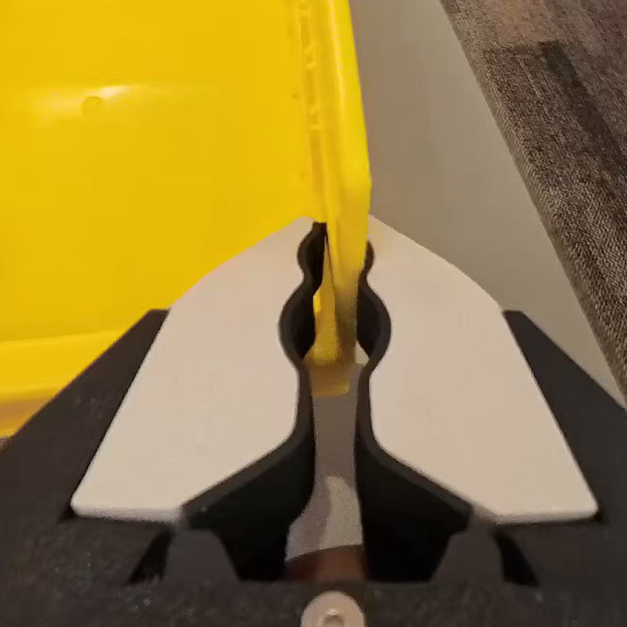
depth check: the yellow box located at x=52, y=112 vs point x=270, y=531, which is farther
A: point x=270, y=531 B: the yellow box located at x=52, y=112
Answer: B
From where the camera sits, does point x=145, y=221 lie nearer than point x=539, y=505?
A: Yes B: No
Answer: B
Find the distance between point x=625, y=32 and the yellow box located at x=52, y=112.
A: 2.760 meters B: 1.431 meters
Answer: B
